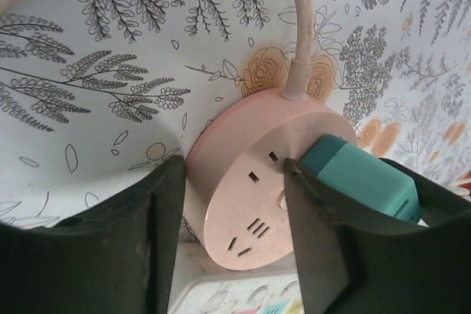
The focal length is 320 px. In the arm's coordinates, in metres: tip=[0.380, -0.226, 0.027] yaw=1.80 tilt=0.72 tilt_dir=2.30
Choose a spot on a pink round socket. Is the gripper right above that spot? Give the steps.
Pink round socket: at (241, 219)
Spot straight below the gripper: (233, 162)
Gap right in the picture ≈ -0.004 m
Gap up in the picture ≈ -0.026 m
Picture right, in the arm's axes = (cos(yaw), sin(yaw)) = (cos(1.80), sin(1.80)) = (-0.227, 0.974)
Picture up, in the arm's axes = (-sin(yaw), cos(yaw)) = (-0.974, -0.227)
Move = gap right · picture right + gap up · picture up = -0.004 · (-0.227, 0.974) + (-0.026) · (-0.974, -0.227) = (0.026, 0.002) m
New position = tip + move = (0.380, -0.226) + (0.026, 0.002) = (0.406, -0.224) m
Length of the move = √(0.026² + 0.002²) = 0.026 m
Lined up (within 0.02 m)? 0.026 ≥ 0.02, so no
